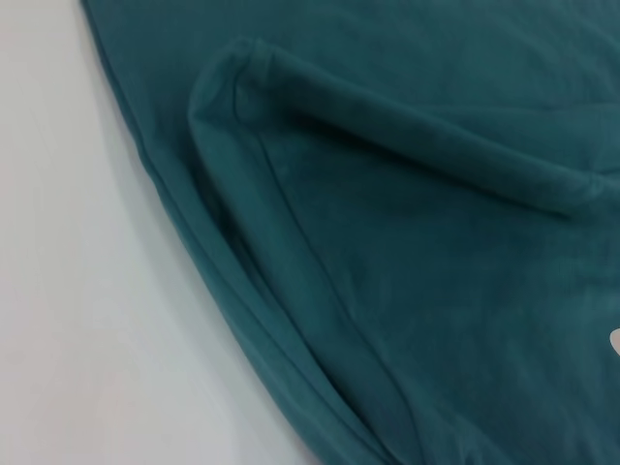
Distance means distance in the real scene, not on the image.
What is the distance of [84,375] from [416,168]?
166 mm

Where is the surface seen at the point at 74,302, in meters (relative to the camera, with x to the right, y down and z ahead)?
(-0.078, 0.023, 0.203)

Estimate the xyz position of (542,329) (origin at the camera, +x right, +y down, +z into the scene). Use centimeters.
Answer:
(10.2, 4.0, 25.4)

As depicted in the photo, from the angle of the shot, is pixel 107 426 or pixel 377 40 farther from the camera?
pixel 377 40

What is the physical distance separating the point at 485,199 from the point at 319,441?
141 mm

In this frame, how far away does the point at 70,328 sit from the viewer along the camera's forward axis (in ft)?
0.651

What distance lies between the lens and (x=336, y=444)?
0.671ft

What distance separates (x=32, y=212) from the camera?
21.3 centimetres

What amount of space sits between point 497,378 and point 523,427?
0.020m

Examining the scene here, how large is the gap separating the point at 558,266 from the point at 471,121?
0.084 metres

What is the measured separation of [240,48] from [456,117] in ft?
0.398

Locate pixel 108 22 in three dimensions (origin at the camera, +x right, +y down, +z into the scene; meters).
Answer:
(-0.085, -0.093, 0.260)

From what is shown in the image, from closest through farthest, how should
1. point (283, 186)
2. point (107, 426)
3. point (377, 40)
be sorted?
point (107, 426) < point (283, 186) < point (377, 40)

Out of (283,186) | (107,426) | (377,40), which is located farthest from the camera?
(377,40)

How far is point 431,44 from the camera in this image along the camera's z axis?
12.69 inches

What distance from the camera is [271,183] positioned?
245mm

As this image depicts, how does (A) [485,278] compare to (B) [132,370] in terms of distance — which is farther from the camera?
(A) [485,278]

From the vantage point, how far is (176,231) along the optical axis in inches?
8.90

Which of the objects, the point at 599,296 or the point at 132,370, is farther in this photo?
the point at 599,296

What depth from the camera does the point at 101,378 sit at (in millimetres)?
194

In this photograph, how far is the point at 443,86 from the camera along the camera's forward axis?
0.309 meters

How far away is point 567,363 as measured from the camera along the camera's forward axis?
250 mm

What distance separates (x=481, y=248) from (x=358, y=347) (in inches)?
3.24
